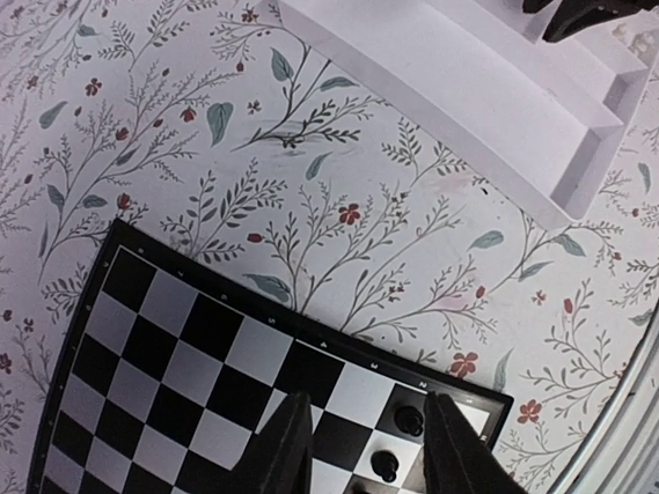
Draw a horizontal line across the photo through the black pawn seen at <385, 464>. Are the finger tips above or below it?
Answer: above
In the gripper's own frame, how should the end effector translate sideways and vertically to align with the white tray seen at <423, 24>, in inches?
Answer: right: 1.7 inches, then up: 3.8 inches
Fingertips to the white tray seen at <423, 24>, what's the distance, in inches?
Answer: approx. 11.2 inches
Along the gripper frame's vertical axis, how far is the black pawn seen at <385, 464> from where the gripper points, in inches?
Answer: down: 5.2 inches
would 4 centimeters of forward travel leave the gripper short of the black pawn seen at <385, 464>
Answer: yes
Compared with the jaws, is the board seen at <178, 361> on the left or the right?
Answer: left
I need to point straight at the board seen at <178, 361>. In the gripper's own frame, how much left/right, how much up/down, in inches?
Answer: left: 4.5 inches, then down: 3.3 inches
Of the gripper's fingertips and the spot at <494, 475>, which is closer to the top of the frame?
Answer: the gripper's fingertips
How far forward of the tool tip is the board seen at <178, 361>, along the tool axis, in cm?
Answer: approx. 8.5 centimeters
